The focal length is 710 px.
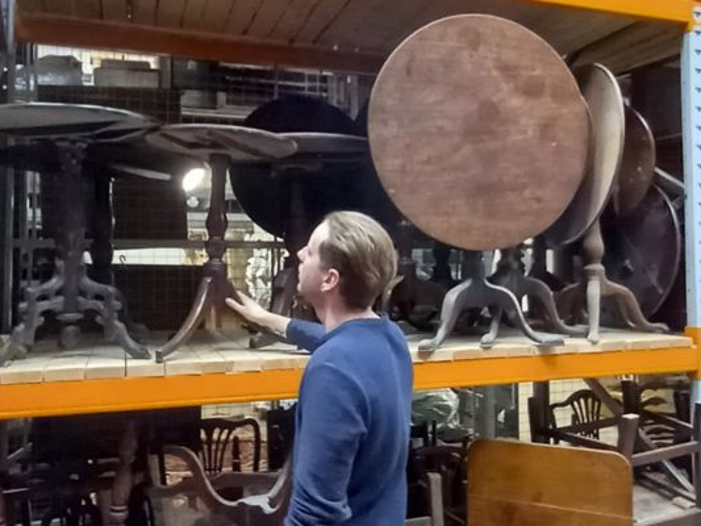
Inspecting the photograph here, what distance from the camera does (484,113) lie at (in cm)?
162

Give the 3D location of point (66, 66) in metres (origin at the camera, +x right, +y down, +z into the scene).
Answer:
(-0.95, -0.66, 2.37)

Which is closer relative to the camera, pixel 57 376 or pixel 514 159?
pixel 57 376

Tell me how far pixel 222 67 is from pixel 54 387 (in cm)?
151

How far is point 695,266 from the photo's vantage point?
6.12 ft

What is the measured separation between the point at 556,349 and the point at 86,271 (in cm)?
111

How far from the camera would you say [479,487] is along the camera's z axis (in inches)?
67.2

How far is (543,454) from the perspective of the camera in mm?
1640

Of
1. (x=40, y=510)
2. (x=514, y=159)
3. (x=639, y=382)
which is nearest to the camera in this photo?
(x=514, y=159)

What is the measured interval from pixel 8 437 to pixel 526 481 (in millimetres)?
1619

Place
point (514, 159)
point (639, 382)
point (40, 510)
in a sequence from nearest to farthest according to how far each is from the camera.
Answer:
point (514, 159) < point (40, 510) < point (639, 382)

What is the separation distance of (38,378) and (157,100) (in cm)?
132

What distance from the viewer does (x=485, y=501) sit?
1.70 meters

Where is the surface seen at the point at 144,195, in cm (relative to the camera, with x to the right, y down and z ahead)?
(-68, -22, 232)

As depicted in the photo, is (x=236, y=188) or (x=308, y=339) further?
(x=236, y=188)

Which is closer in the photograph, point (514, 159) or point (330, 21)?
point (514, 159)

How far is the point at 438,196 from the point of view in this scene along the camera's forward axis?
159 cm

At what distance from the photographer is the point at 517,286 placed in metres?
1.83

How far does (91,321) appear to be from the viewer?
204cm

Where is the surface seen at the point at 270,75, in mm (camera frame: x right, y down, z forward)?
(-291, -681, 2567)

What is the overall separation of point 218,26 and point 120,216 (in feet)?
2.23

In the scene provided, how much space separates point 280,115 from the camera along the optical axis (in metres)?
2.17

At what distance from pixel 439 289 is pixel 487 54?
0.64 m
